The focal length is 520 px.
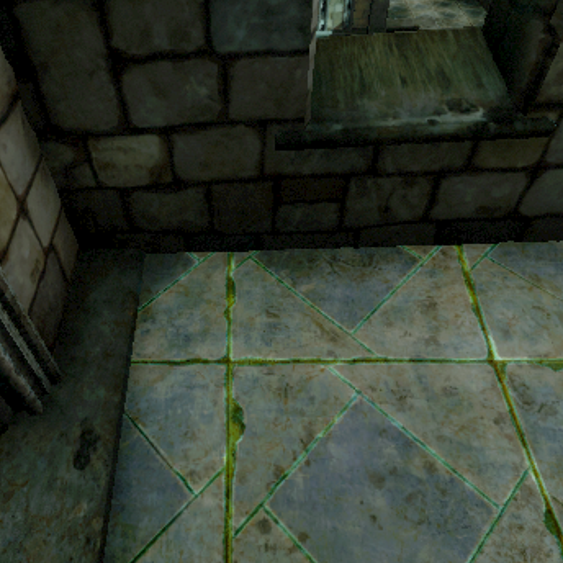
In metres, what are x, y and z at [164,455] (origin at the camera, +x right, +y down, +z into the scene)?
(-0.50, 0.72, 2.21)

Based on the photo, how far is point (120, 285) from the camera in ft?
8.72

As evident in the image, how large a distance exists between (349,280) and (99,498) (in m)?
1.56

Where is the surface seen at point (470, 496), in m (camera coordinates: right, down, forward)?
(0.68, 0.79, 2.21)

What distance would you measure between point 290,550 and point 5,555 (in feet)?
3.44

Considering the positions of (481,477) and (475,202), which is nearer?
(481,477)

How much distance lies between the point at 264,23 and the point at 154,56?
17.5 inches

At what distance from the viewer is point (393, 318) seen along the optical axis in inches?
105

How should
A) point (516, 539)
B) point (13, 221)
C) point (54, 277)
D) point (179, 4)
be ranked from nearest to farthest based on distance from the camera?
point (179, 4) < point (13, 221) < point (516, 539) < point (54, 277)

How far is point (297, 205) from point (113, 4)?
129 centimetres

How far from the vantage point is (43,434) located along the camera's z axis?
7.10ft

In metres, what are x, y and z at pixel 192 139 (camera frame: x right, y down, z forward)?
(-0.41, -0.64, 2.27)

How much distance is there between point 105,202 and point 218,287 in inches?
28.9

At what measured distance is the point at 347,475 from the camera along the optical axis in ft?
7.27

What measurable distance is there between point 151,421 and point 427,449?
3.74 ft

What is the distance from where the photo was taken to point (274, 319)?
8.66 ft

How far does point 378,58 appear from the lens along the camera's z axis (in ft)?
8.25

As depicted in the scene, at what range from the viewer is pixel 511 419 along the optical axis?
2.40m

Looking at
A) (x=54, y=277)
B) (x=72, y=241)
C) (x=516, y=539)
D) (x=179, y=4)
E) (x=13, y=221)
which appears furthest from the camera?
(x=72, y=241)

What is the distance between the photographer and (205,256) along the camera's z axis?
9.42ft

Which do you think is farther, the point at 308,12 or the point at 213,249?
the point at 213,249

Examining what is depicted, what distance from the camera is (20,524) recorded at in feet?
6.41

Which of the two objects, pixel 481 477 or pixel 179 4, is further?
pixel 481 477
